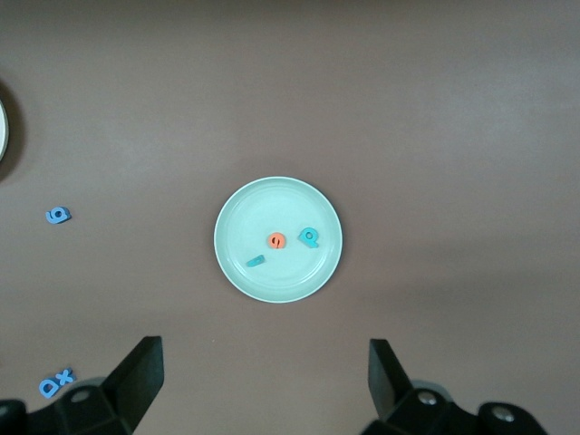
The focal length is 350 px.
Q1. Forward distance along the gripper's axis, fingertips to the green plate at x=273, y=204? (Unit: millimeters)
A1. 400 mm.

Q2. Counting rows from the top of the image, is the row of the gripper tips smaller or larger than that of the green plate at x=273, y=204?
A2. Larger.

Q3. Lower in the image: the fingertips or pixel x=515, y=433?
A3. Pixel x=515, y=433.

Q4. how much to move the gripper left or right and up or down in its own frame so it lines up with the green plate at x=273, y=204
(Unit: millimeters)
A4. 16 mm to the left, then 37 mm up.

